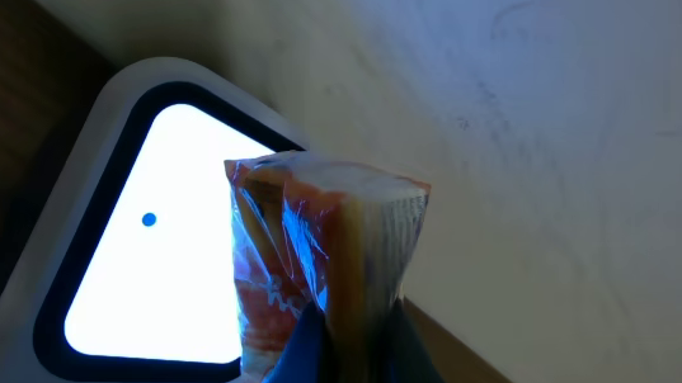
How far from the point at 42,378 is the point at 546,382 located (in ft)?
1.789

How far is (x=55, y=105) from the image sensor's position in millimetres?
177

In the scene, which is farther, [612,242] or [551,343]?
[551,343]

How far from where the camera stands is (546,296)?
1.030 feet

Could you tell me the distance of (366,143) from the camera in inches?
8.39

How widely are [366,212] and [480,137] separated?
0.444 ft

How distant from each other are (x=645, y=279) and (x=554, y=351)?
17.7cm

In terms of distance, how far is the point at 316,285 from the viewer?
0.084 metres

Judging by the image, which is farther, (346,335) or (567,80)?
(567,80)

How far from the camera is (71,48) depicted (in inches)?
7.36

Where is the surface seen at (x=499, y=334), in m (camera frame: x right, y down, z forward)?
(0.155, 0.139, 0.400)

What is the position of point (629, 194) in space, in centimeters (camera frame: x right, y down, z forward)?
(14.5, 0.2, 20.4)

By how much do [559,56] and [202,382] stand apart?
0.170m

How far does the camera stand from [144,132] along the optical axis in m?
0.115

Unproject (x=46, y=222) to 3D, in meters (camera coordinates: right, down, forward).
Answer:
(-0.073, 0.008, 0.103)

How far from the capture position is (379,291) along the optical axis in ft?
0.261

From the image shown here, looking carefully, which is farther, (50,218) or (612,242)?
(612,242)

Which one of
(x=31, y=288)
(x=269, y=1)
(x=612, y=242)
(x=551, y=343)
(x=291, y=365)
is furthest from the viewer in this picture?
(x=551, y=343)

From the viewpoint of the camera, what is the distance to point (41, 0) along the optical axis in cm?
17.9

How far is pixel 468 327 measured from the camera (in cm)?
40.1

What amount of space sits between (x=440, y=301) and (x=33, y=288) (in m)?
0.315

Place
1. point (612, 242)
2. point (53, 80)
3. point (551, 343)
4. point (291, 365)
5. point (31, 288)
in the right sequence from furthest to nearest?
point (551, 343), point (612, 242), point (53, 80), point (31, 288), point (291, 365)

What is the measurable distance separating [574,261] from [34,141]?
301 mm
